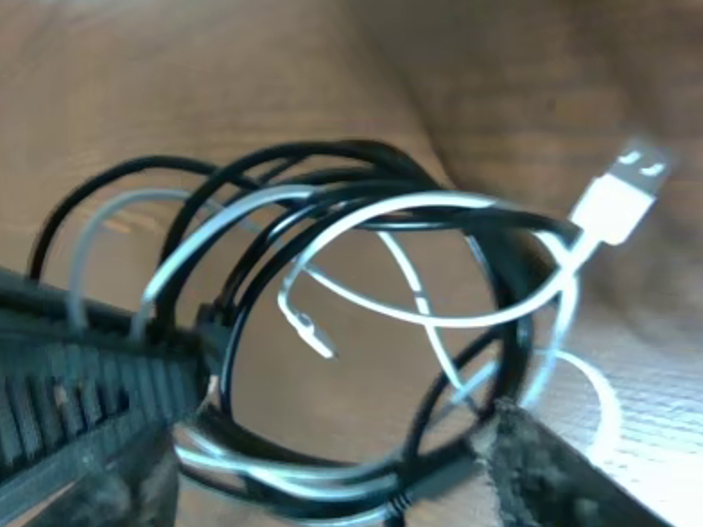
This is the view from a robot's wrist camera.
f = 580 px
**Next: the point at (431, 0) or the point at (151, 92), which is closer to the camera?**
point at (431, 0)

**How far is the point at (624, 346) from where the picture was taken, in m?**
0.224

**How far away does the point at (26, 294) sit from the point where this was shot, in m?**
0.137

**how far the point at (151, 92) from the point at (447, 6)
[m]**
0.283

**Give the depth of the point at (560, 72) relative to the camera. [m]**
0.235

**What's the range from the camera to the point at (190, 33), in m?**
0.417

